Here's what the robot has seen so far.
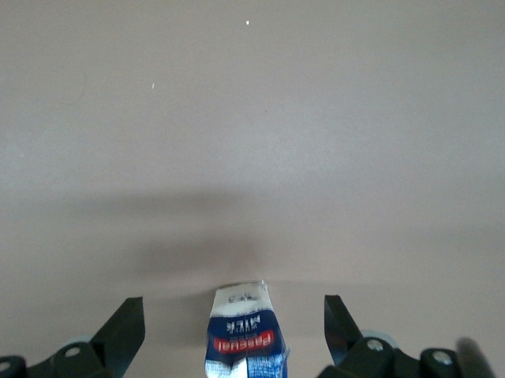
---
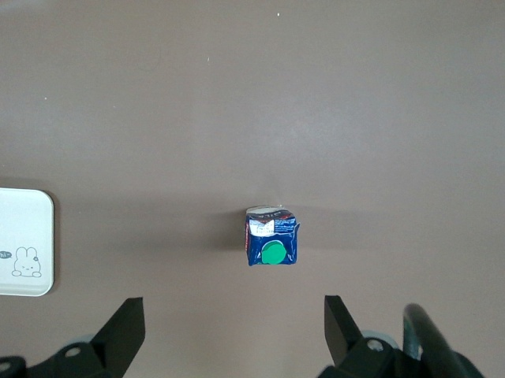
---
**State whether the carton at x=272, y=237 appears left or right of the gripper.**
right

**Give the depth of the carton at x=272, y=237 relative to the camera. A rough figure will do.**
41 cm

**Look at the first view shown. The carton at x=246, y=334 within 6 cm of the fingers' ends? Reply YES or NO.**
NO

